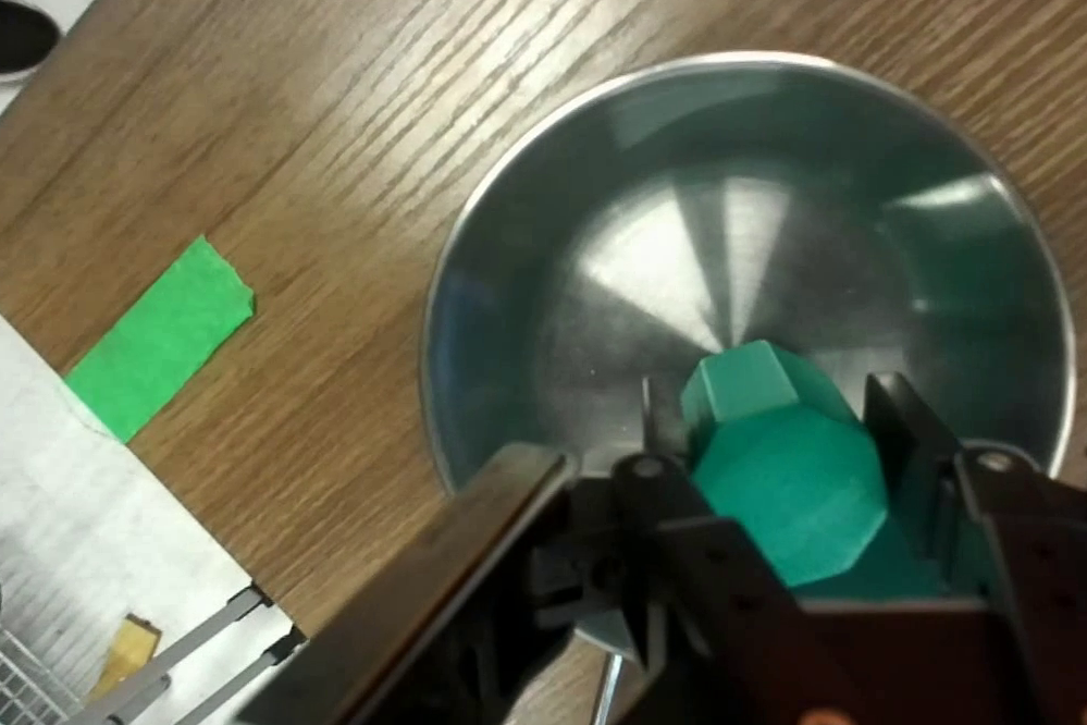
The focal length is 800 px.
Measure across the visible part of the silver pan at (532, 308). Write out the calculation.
Physical span ≈ 13.3 cm
Opposite edges: (435, 276), (1050, 255)
Span in the image = √((1050 − 435)² + (276 − 255)²) = 615 px
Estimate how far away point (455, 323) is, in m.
0.188
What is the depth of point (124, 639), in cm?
105.0
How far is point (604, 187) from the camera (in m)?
0.187
